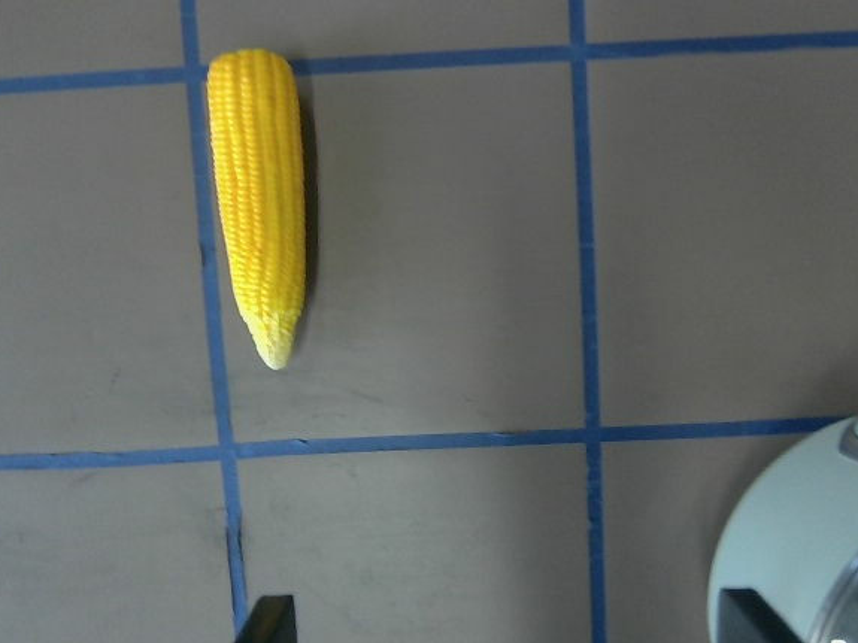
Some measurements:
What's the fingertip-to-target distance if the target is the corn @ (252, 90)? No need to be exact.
The corn is located 33 cm from the end effector's fingertips.
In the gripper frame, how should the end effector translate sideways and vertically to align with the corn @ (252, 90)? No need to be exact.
To line the gripper up with the corn @ (252, 90) in its own frame, it should move 12 cm left and 18 cm up.
